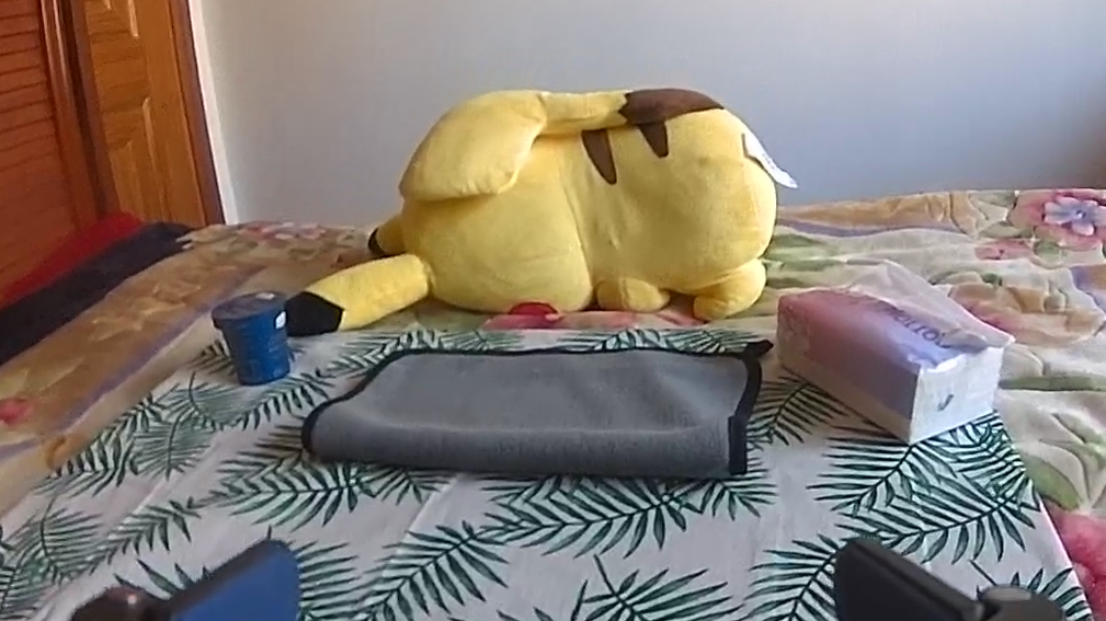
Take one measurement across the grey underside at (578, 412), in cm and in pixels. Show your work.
Physical size ≈ 27.3 cm
Endpoints: (322, 409), (733, 414)
Apparent size = √((733 - 322)² + (414 - 409)²) = 411 px
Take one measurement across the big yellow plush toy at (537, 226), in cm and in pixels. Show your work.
Physical size ≈ 21.3 cm
Endpoints: (532, 91), (541, 302)
Apparent size = √((541 - 532)² + (302 - 91)²) = 211 px
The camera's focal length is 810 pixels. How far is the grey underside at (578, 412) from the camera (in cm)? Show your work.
Distance = focal length · physical size / apparent size = 810 · 27.3 / 411 = 53.8 cm
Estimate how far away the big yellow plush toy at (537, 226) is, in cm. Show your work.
Distance = focal length · physical size / apparent size = 810 · 21.3 / 211 = 81.8 cm
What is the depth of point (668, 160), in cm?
74.9
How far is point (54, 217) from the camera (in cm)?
92.2
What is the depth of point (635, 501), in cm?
45.7
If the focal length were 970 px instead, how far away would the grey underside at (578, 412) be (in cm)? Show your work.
Distance = focal length · physical size / apparent size = 970 · 27.3 / 411 = 64.4 cm
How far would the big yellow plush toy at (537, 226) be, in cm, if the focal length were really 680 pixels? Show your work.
Distance = focal length · physical size / apparent size = 680 · 21.3 / 211 = 68.6 cm
